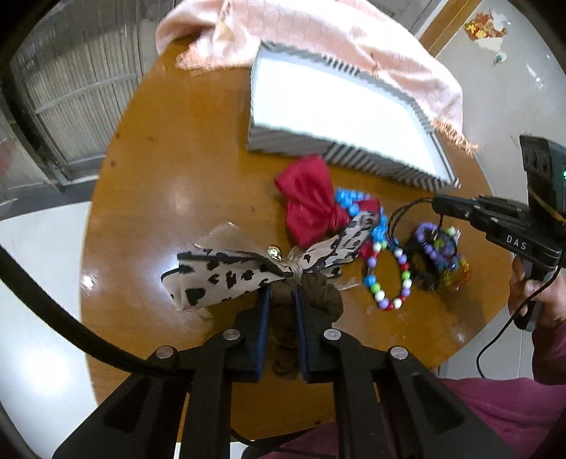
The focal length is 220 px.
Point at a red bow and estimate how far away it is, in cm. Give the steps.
Position in the image: (313, 214)
Edge pixels: (285, 211), (333, 189)
Apparent span = √((333 - 285)² + (211 - 189)²) = 53 px
Actual span ≈ 4.5 cm
Depth = focal length · actual span / apparent span = 220 · 4.5 / 53 = 18.7 cm
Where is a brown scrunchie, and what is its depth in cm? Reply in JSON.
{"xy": [323, 295], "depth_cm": 14.2}
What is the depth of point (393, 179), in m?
0.25
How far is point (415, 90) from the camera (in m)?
0.36
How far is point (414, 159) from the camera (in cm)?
29.0
